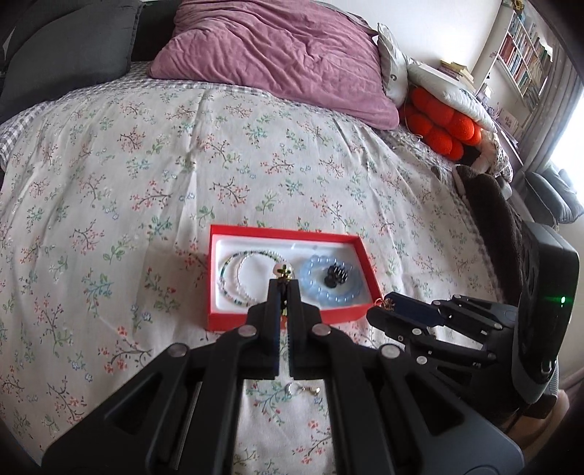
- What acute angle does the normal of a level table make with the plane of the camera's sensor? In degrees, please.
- Approx. 51 degrees
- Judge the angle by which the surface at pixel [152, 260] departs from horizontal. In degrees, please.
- Approx. 0 degrees
